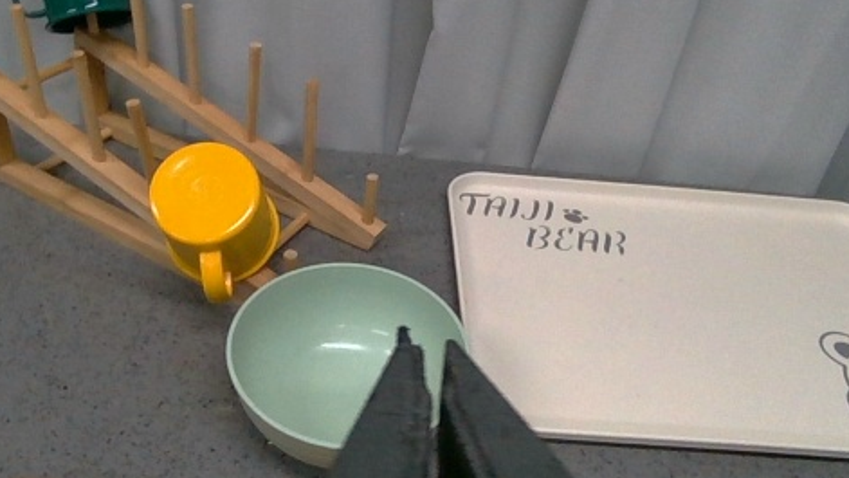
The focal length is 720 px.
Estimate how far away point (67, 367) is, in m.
0.450
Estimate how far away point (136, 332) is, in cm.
47.8
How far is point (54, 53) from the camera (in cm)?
63.2
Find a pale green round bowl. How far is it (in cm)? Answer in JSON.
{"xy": [310, 341], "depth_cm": 45.0}
